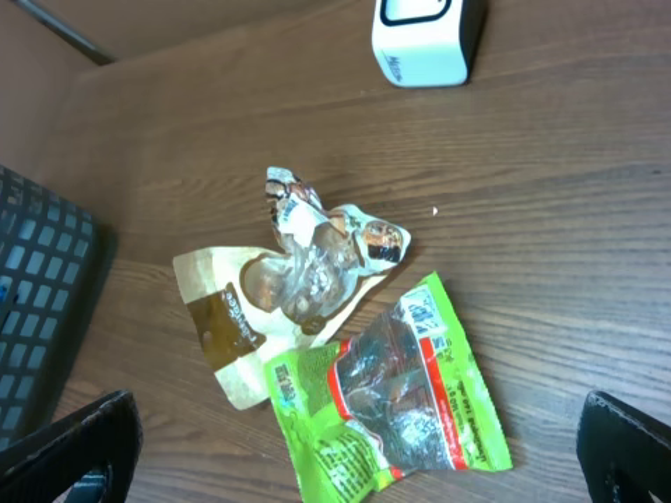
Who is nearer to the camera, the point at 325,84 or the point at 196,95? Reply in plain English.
In the comparison between the point at 325,84 and the point at 196,95, the closer to the camera is the point at 325,84.
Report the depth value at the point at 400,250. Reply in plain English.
The point at 400,250 lies at roughly 39.4 cm from the camera.
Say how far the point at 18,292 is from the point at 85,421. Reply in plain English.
Straight-line distance, the point at 18,292 to the point at 85,421: 56.8 cm.
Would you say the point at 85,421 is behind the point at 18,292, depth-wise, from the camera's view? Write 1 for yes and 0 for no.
0
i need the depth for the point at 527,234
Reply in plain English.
The estimated depth of the point at 527,234 from the camera is 35.3 cm.
